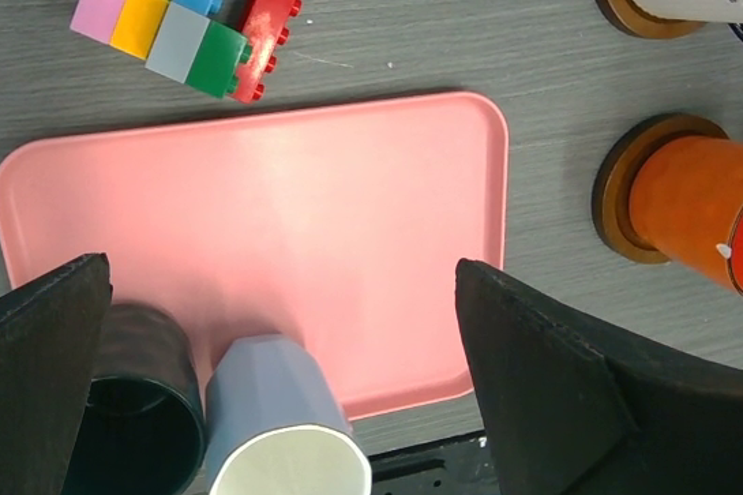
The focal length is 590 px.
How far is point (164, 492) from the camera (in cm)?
31.2
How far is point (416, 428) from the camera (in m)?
0.443
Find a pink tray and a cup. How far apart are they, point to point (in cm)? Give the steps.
Pink tray: pixel (288, 224), depth ≈ 37.0 cm
Cup: pixel (288, 467), depth ≈ 28.7 cm
Difference in the image plane ≈ 11.5 cm
Depth difference = 37.0 - 28.7 = 8.3 cm
Distance = √(difference in the image plane² + depth difference²) = √(11.5² + 8.3²) = 14.2 cm
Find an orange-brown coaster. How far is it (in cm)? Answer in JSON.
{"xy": [670, 126], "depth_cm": 39.5}
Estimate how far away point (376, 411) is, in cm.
41.6
